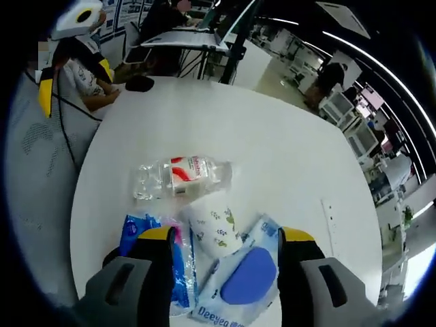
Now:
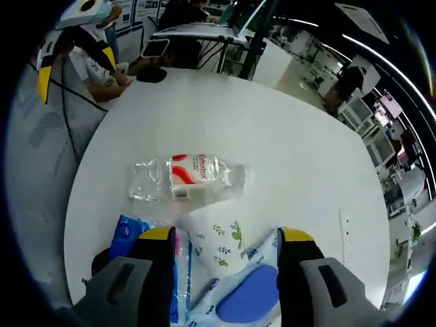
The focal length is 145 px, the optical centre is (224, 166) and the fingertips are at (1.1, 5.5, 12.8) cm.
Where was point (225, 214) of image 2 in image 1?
[219, 202]
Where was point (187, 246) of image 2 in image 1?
[189, 235]
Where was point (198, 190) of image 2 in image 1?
[194, 186]
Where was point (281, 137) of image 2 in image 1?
[262, 137]
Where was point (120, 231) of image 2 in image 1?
[127, 229]
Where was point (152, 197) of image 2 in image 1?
[154, 196]
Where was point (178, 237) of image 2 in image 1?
[180, 228]
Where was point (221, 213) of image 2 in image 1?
[216, 201]
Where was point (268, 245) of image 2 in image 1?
[258, 230]
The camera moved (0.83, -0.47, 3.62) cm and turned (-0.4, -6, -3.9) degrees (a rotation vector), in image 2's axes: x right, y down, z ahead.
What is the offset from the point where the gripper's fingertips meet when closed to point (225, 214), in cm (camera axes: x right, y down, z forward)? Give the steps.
In image 1: (219, 202)
Lens distortion: too large to triangulate
Depth ≈ 13.5 cm
Right of the camera ≈ 0.1 cm
Down from the camera ≈ 4.7 cm
From the fingertips = (right, down, depth) - fingertips = (0.1, 4.7, 13.5) - (1.1, 5.5, 12.8) = (-1.0, -0.8, 0.7) cm
Would the fingertips close on that exact spot? maybe
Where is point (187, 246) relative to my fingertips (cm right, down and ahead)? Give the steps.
In image 1: (189, 235)
Lens distortion: too large to triangulate
Depth ≈ 15.8 cm
Right of the camera ≈ -4.7 cm
Down from the camera ≈ 10.2 cm
From the fingertips = (right, down, depth) - fingertips = (-4.7, 10.2, 15.8) - (1.1, 5.5, 12.8) = (-5.8, 4.7, 3.0) cm
Would the fingertips close on that exact spot? no
